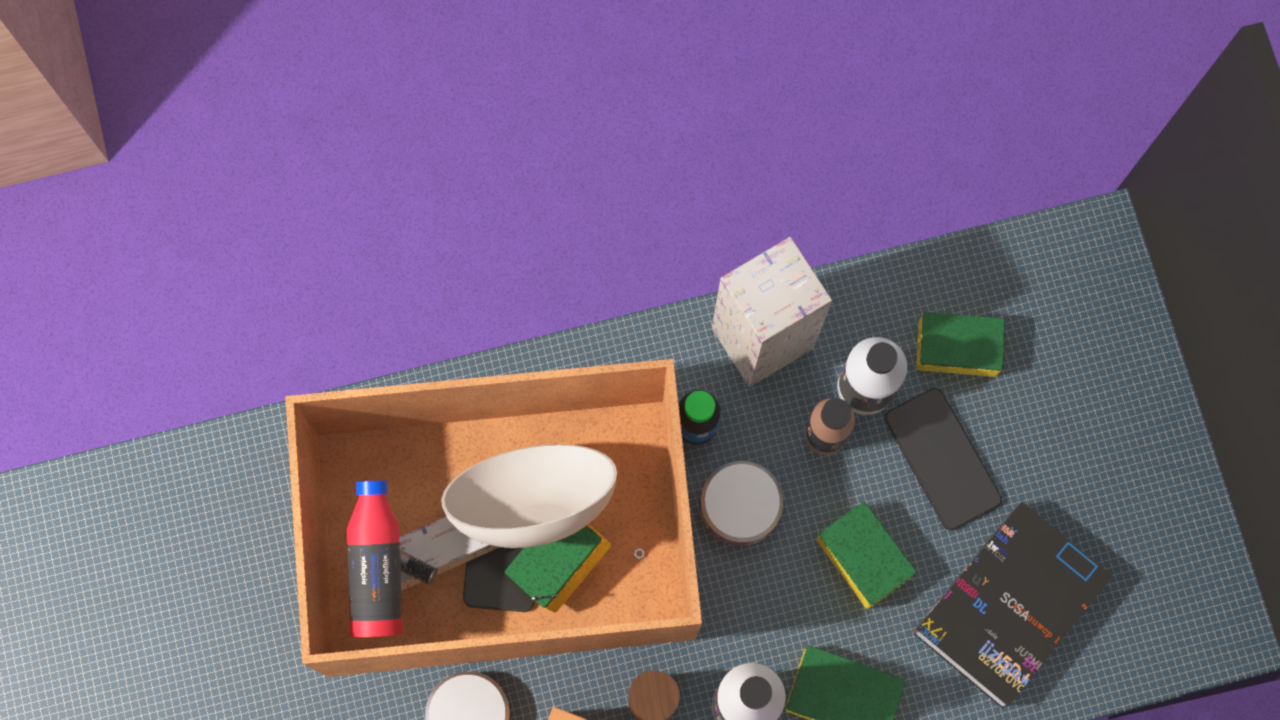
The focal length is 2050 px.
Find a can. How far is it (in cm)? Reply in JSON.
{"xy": [741, 503], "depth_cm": 211.1}
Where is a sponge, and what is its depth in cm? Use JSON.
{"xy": [865, 555], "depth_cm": 209.6}
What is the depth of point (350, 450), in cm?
215.2
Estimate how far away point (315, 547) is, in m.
2.051
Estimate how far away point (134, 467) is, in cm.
214.9
